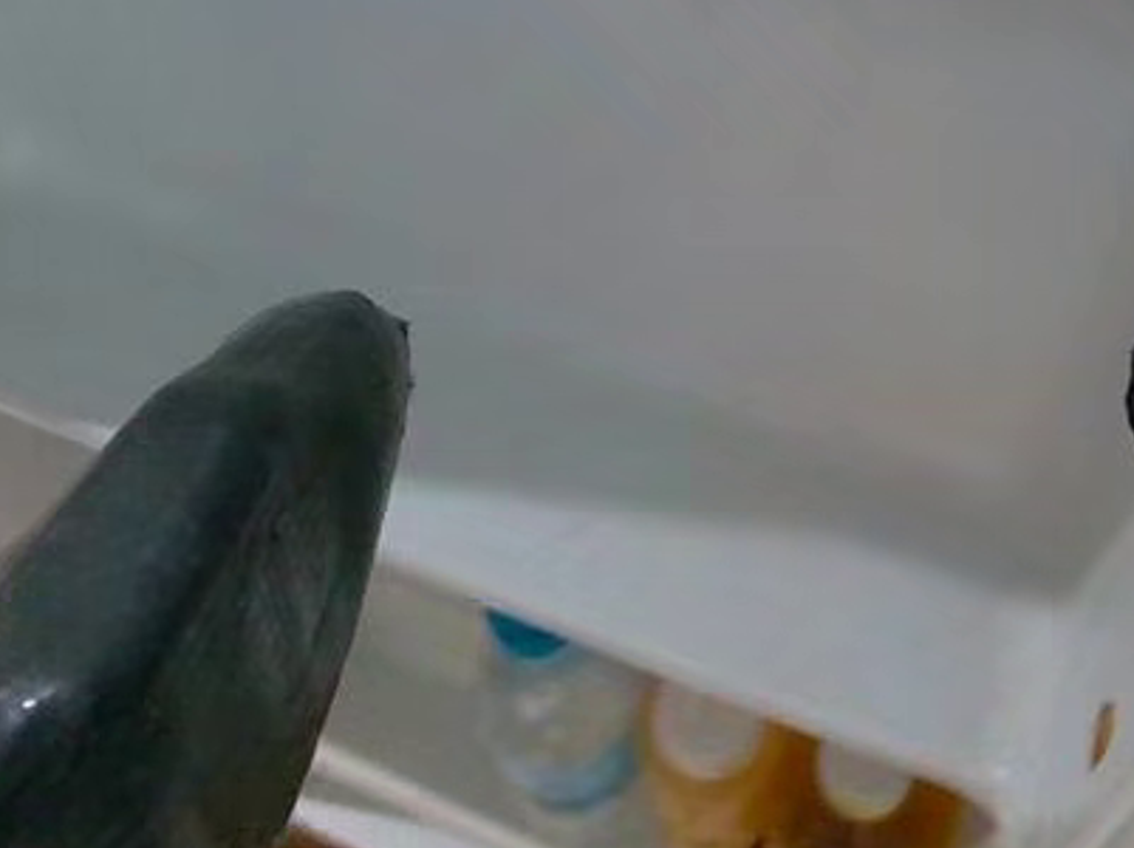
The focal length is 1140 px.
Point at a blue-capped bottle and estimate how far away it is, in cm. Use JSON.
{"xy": [561, 708], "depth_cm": 40.8}
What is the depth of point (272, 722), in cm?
7.1
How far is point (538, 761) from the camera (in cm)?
42.7
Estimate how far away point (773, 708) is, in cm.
23.6
